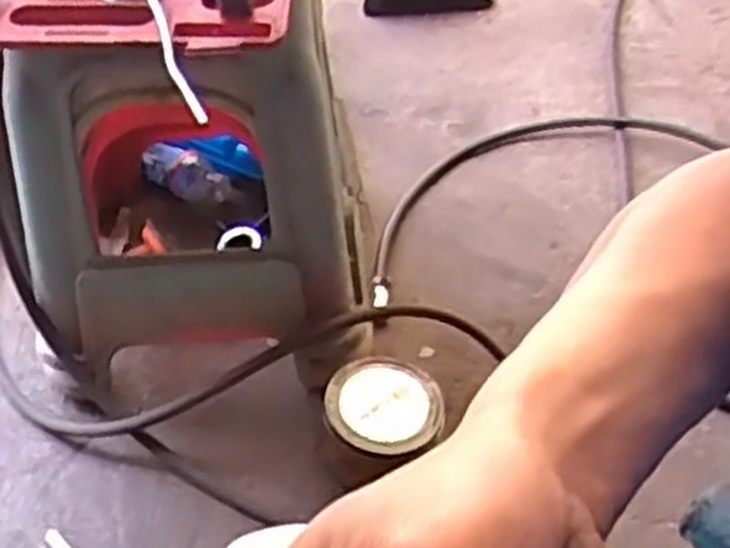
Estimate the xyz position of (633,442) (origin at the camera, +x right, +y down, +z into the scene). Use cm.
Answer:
(7.9, 5.0, 30.1)

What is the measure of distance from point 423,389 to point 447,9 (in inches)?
36.27

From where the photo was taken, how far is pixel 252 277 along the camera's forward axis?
1045 millimetres

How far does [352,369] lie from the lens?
1.093 meters

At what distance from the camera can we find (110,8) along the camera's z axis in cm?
77.4

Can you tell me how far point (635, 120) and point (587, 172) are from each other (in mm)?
144

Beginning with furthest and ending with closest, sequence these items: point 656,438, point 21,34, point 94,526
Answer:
1. point 94,526
2. point 21,34
3. point 656,438

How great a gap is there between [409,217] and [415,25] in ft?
1.708

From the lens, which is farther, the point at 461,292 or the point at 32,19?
the point at 461,292

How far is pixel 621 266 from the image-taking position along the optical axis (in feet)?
1.163

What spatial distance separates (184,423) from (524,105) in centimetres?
78.7

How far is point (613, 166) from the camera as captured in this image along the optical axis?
152.0 cm

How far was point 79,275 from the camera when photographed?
3.446 feet

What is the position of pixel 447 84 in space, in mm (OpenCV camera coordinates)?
(141, -325, 1698)

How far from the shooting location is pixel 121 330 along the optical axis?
1091 mm

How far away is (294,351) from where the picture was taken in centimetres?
114.8

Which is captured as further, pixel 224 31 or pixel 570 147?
pixel 570 147

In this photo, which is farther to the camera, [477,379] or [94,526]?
[477,379]

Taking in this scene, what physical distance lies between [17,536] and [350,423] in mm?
394

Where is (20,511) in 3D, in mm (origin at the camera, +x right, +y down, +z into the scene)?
(-392, 270, 1097)

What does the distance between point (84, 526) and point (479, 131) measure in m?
0.869

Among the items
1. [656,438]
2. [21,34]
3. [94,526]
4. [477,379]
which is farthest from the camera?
[477,379]

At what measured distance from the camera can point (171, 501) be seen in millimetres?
1097
